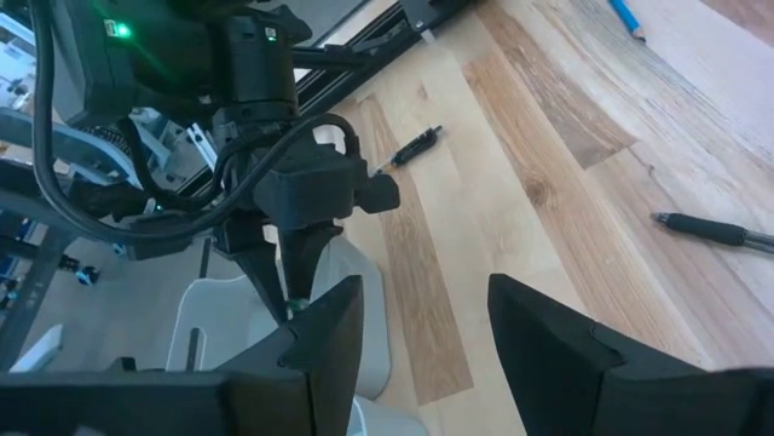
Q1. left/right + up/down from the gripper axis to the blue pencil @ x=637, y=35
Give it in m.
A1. 0.189 to the right and 0.085 up

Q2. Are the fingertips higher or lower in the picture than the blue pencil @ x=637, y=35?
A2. lower

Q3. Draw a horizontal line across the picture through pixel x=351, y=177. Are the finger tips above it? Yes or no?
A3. no

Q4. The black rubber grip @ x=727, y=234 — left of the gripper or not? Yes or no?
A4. no

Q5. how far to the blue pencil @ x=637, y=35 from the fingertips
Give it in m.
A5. 0.323

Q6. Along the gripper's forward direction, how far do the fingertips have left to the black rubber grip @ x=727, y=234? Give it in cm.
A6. 10.5

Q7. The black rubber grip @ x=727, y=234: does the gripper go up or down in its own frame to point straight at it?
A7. down

